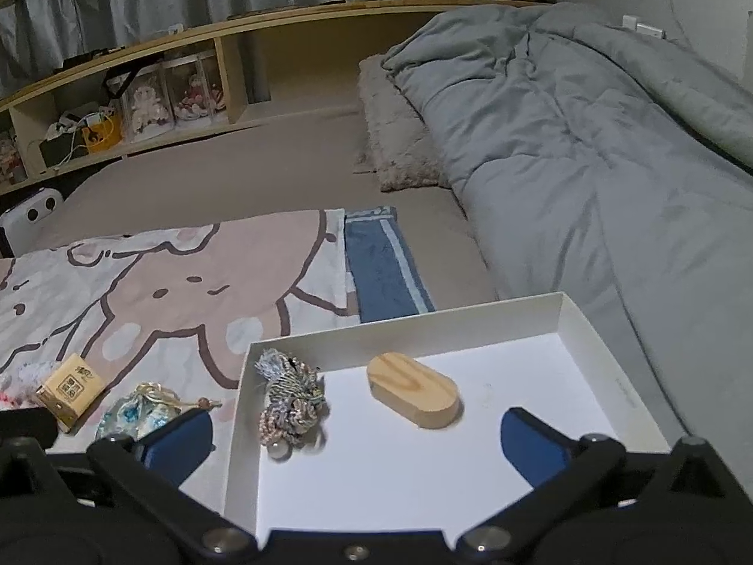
Swinging the camera to the right, is the blue drawstring pouch lost from view earlier or later than the middle of the current shot?
earlier
If a cloth is pulled across the picture starting from the left edge, which gets covered first: the oval wooden block at 414,392 or the blue drawstring pouch?
the blue drawstring pouch
If the two vertical halves of the frame changed places, would the yellow box at 69,392 be found to the left of the centre line?
no
With pixel x increasing to the right, is the yellow box at 69,392's x-coordinate minus the image centre's x negative or positive?
negative
Between saying the white box at 575,318 is on the photo's right and saying it is on the photo's left, which is the mistake, the second or the first?
the second
